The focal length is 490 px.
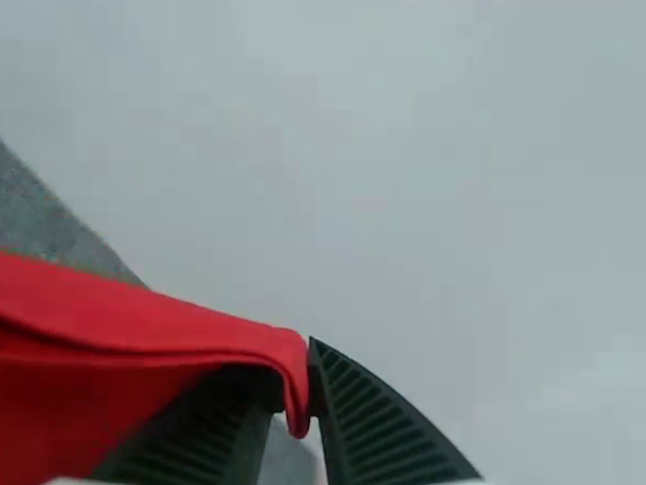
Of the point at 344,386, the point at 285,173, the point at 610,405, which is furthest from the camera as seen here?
the point at 610,405

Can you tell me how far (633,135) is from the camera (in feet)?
1.471

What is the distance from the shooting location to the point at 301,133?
1.451ft

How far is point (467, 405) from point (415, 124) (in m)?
0.405

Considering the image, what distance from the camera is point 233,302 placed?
1.810 ft

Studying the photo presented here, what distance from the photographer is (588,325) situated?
574 mm

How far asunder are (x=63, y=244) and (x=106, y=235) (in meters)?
0.046

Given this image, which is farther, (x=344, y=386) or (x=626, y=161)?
(x=626, y=161)

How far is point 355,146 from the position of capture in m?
0.450

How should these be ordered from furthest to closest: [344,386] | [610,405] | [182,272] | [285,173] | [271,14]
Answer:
[610,405]
[182,272]
[285,173]
[271,14]
[344,386]

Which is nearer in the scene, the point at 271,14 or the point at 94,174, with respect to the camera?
the point at 271,14

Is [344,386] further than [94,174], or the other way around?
[94,174]

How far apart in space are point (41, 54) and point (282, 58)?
0.625 ft

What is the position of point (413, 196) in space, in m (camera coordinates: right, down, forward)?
(0.087, -0.044, 0.469)

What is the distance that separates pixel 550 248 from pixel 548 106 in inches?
6.02

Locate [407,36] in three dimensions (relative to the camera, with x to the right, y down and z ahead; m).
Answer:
(0.069, -0.168, 0.403)

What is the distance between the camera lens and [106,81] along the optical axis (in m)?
0.410

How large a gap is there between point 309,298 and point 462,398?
26.9 centimetres

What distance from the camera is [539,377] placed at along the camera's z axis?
24.63 inches

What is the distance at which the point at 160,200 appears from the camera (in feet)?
1.565

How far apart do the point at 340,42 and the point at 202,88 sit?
0.122 m

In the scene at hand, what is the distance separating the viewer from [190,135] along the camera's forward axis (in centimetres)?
44.0

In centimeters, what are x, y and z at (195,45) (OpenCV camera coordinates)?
(-10.3, -16.0, 40.1)
